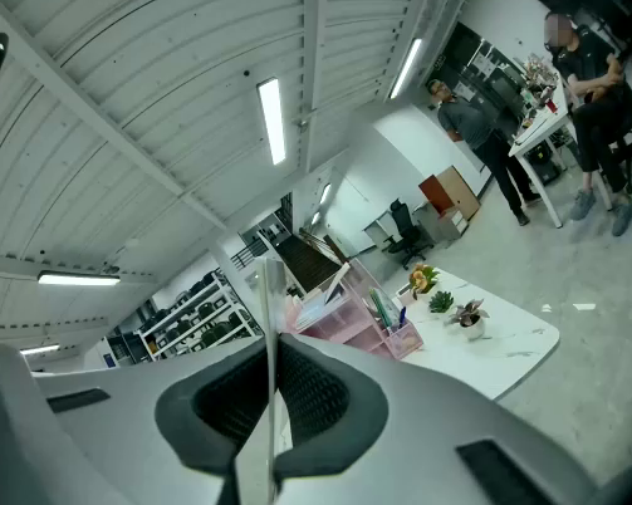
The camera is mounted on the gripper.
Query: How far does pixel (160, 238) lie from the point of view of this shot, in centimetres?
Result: 238.5 cm.
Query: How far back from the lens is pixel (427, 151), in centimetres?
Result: Looks like 305.4 cm.
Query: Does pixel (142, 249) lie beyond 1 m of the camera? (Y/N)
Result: Y
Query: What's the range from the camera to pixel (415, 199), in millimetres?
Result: That's 3443 mm.
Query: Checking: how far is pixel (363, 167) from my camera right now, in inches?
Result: 154.9 in.
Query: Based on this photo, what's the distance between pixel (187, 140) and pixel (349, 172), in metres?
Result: Just about 3.682 m.
